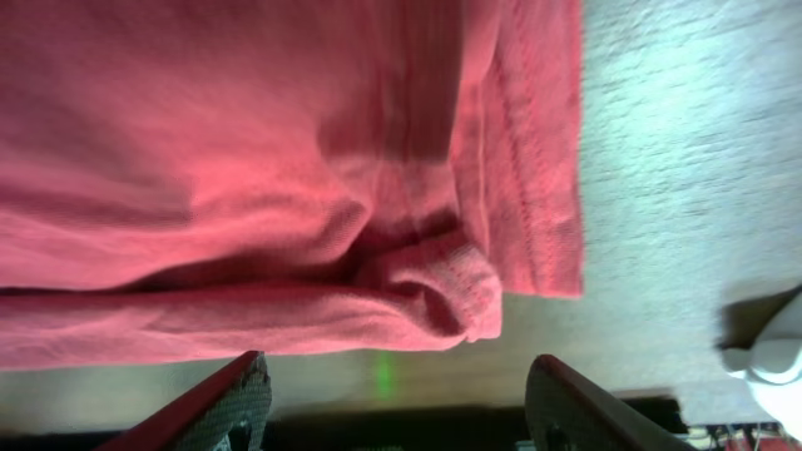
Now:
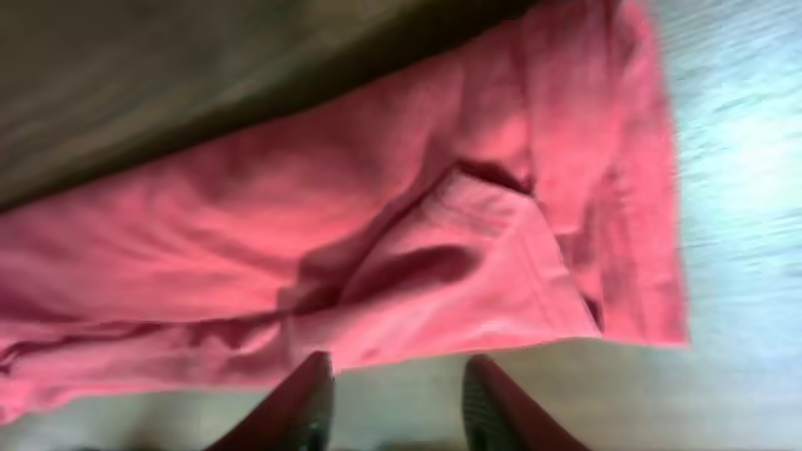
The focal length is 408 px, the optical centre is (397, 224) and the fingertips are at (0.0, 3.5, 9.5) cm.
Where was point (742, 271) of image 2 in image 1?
[649, 209]
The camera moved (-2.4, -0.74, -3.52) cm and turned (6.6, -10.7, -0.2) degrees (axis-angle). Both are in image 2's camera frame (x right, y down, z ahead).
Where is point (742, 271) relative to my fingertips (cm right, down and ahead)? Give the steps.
Match in image 1: (649, 209)
Lens distortion: small, but the shift is too small to rely on once the turn is undone
Depth ≈ 14.4 cm
Right of the camera = (x - centre x) * depth / focal length = (742 - 397) * 14.4 / 408 = 12.2 cm
Down from the camera = (y - centre y) * depth / focal length = (271 - 224) * 14.4 / 408 = 1.7 cm
From the fingertips = (right, down, depth) - fingertips = (12.2, 1.7, 14.4) - (0.0, 3.5, 9.5) = (12.2, -1.8, 4.9) cm
Between the fingers? no
